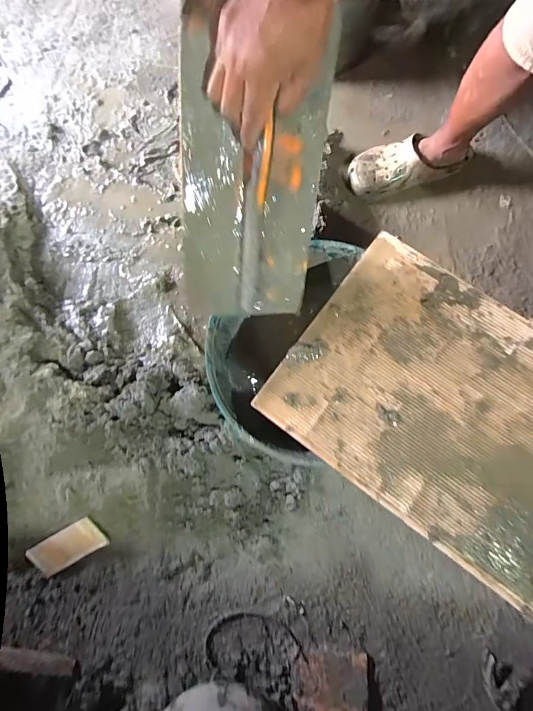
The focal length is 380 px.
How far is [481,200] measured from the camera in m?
0.895

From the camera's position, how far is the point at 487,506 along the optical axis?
1.454ft

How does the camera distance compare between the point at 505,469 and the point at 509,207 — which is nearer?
the point at 505,469

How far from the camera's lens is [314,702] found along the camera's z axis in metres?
0.733

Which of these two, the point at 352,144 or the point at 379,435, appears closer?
the point at 379,435

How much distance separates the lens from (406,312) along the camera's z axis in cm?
49.7

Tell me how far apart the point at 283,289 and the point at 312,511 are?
506 millimetres

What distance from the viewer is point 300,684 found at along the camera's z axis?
74.7 centimetres

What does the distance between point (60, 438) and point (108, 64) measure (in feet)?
3.217

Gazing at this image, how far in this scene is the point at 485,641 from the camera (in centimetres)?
73.7

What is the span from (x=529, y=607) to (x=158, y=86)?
1263 mm

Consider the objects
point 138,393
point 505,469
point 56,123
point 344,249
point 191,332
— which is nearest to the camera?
point 505,469

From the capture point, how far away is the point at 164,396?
76.6 centimetres

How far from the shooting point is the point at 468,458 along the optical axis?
45.2cm

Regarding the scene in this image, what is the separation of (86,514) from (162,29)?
4.043 ft

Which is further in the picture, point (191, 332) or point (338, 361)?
point (191, 332)

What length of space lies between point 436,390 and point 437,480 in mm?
109

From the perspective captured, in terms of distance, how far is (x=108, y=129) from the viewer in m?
0.973

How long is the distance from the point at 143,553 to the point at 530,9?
1.090 meters

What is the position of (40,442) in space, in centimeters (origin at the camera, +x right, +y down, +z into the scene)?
(-43.3, 16.7, 72.2)

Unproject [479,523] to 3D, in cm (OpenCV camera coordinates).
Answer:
(24.7, 19.5, 43.9)

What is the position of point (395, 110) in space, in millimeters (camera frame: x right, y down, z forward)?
(320, -606, 935)

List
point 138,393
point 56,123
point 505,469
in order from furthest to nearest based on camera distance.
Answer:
1. point 56,123
2. point 138,393
3. point 505,469
